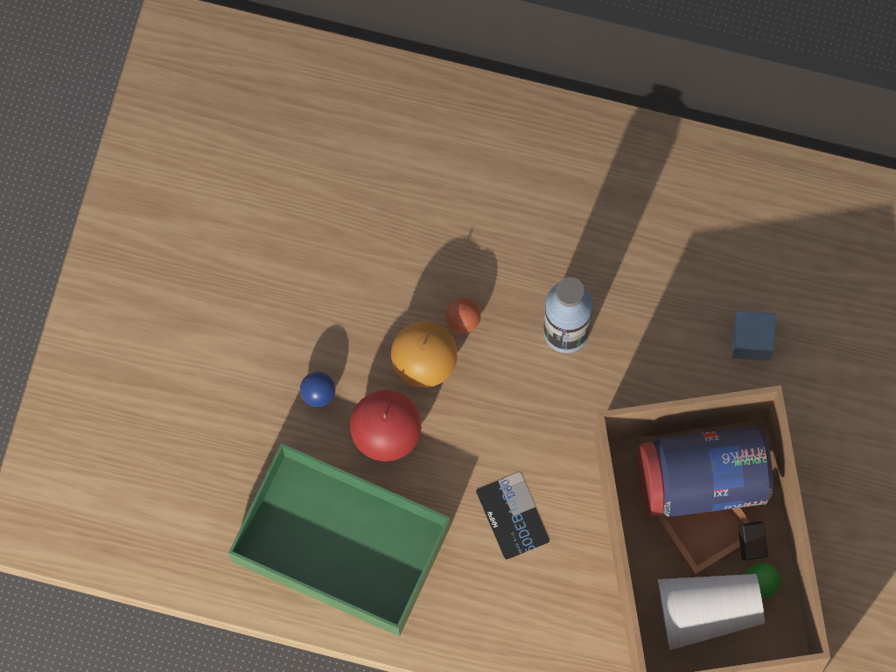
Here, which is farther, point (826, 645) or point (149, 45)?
point (149, 45)

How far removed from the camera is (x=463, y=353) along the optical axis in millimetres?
3736

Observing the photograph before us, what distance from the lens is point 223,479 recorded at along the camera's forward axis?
12.134 ft

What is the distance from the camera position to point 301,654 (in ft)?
14.889

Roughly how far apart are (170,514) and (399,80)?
568mm

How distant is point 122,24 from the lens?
15.716 ft

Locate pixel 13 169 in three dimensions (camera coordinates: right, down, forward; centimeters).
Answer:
(-61.5, -23.6, 473.2)

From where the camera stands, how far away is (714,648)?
11.940ft

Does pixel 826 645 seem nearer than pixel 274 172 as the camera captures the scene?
Yes

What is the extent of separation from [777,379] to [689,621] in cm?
32.2

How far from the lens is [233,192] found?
3.790m

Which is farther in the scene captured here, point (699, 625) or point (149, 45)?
point (149, 45)

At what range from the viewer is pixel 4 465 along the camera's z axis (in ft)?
12.153

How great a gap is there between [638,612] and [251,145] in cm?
69.2

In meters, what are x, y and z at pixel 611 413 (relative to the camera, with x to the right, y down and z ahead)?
(0.175, 0.083, 3.592)

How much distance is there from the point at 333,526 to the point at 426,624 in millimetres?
149

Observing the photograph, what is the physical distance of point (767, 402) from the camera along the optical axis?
3.640 metres
